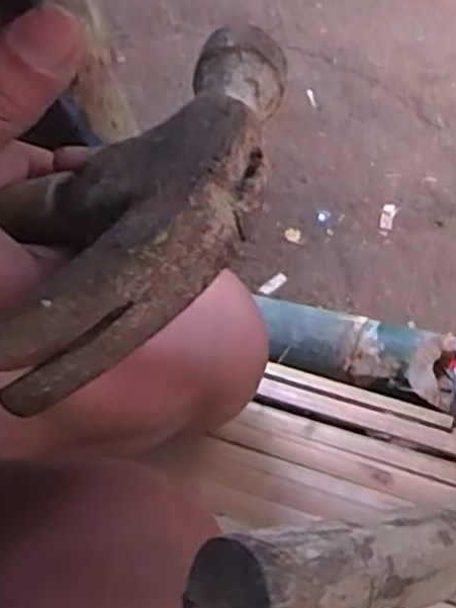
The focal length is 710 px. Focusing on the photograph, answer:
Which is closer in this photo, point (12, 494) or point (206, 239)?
point (206, 239)

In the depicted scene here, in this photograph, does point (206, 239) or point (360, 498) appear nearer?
point (206, 239)

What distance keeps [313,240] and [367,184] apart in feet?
0.736

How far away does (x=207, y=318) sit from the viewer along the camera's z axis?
19.16 inches

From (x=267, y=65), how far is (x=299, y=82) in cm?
203.5

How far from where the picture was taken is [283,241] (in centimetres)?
179.3

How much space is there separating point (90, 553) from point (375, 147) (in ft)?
6.054

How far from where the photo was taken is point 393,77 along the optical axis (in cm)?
211.4

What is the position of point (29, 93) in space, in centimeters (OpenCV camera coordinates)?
(-5.0, -5.3, 19.1)

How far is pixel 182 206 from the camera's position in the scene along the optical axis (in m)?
0.172

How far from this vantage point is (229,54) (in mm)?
221

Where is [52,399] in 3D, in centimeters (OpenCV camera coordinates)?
(-4.3, 2.4, 17.8)

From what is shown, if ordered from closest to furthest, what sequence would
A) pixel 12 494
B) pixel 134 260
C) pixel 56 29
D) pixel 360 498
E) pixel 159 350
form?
1. pixel 134 260
2. pixel 56 29
3. pixel 12 494
4. pixel 159 350
5. pixel 360 498

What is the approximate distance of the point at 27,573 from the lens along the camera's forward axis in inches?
7.99

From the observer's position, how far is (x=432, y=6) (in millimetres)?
2295

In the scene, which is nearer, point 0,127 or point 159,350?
point 0,127

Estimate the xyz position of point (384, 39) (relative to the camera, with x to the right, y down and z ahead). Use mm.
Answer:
(506, -840, 2348)

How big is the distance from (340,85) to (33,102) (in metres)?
2.075

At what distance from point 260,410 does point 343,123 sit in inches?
60.99

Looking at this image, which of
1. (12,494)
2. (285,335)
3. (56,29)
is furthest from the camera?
(285,335)

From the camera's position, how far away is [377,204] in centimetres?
182.1

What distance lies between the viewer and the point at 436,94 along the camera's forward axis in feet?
6.686

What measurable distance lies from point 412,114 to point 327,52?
38.1 cm
